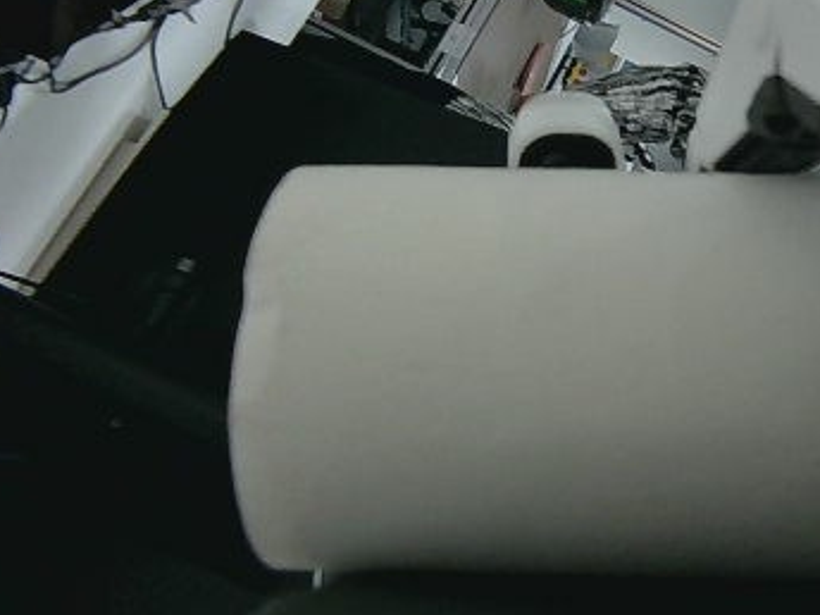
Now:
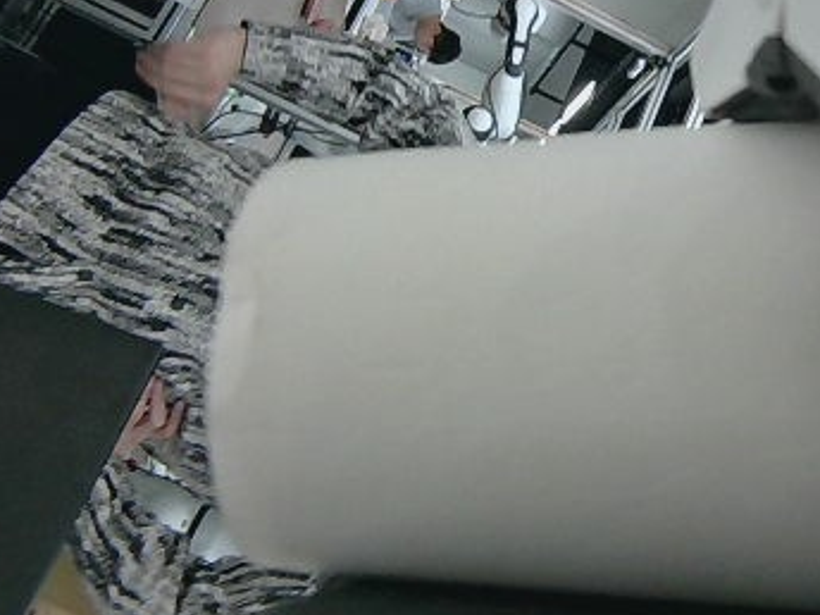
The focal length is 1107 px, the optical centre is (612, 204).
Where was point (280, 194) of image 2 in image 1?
moved
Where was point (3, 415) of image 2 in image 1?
hidden
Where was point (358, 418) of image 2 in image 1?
moved
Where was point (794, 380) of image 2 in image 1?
moved
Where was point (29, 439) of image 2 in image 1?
hidden
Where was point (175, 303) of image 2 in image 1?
hidden
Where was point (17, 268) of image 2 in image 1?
hidden
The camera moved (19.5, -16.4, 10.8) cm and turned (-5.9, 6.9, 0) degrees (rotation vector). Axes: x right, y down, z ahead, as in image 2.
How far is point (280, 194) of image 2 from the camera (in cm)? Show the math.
In image 1: it moved, so can't triangulate
Estimated depth ≈ 12.1 cm
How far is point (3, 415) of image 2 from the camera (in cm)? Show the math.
In image 1: hidden, so can't triangulate
Estimated depth ≈ 57.8 cm
